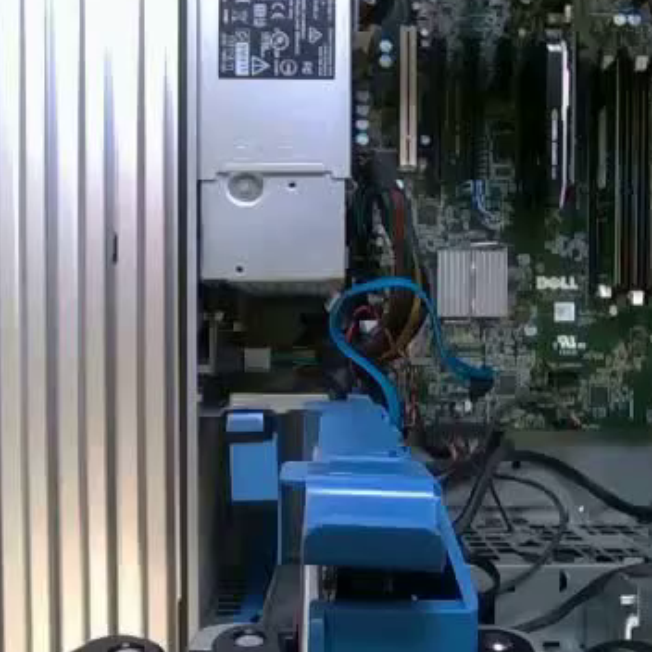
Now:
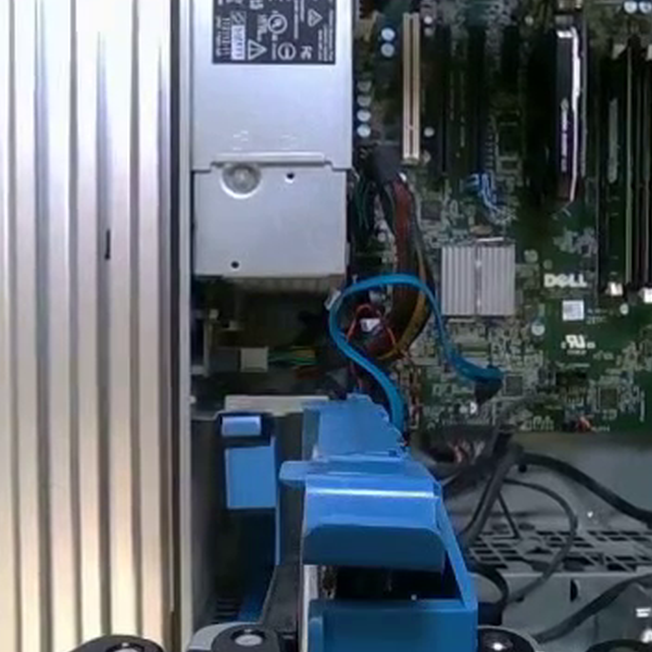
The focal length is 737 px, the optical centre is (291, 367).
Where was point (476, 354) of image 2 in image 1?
[471, 354]
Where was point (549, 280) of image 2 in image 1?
[541, 283]
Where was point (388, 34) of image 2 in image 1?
[385, 46]
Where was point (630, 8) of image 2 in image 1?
[619, 20]
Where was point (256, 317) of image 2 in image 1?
[259, 319]
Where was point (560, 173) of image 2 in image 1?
[550, 180]
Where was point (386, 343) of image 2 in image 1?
[384, 344]
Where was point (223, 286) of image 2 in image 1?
[227, 289]
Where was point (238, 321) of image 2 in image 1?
[241, 322]
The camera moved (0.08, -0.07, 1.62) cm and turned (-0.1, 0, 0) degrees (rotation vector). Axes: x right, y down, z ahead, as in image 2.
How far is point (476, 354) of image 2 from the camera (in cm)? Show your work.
Same point in image 1: (471, 354)
Lens distortion: small
Corrected for the turn = (471, 354) rotated by (0.1, 0, 0) degrees = (471, 353)
Parallax in x = 471 - 476 = -5 px, too small to triangulate
Depth by eye ≈ 44.6 cm
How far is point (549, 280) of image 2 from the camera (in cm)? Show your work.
Same point in image 1: (541, 283)
Lens distortion: small
Corrected for the turn = (541, 283) rotated by (0.1, 0, 0) degrees = (541, 282)
Parallax in x = 541 - 549 = -8 px, too small to triangulate
Depth by eye ≈ 44.3 cm
